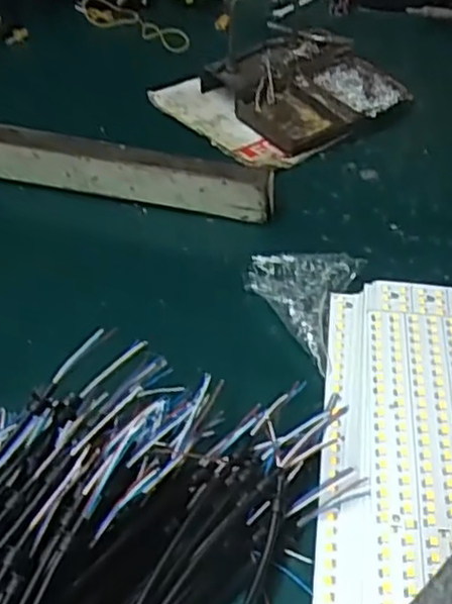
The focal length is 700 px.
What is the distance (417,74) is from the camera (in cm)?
55.0

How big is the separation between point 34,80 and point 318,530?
1.346 feet

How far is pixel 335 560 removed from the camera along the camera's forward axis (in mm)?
263

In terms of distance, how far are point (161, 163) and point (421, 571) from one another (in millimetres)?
261

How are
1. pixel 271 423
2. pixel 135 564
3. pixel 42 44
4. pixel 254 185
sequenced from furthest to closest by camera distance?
pixel 42 44
pixel 254 185
pixel 271 423
pixel 135 564

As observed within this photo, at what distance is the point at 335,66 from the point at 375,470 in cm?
34.5

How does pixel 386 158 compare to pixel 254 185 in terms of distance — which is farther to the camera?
pixel 386 158

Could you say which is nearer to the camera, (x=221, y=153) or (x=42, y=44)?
(x=221, y=153)

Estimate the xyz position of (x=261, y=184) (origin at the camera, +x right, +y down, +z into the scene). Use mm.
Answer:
(20, -65, 395)

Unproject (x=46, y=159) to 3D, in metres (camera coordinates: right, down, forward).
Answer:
(-0.103, -0.082, 0.417)

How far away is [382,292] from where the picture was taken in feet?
1.17

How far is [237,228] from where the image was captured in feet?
1.37

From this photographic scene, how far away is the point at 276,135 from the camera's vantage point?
462 millimetres

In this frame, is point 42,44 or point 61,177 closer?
point 61,177

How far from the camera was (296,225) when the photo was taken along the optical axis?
0.42 meters

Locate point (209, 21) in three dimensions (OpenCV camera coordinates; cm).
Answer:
(-1.3, -22.6, 58.8)

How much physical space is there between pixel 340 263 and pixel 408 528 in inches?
6.39

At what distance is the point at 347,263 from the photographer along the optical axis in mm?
377

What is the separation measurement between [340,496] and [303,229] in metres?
0.18

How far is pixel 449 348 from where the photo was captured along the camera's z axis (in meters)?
0.32

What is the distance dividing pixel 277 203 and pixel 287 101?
0.331 feet

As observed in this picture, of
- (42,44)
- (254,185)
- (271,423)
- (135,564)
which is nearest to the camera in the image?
(135,564)

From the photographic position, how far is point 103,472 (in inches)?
9.89
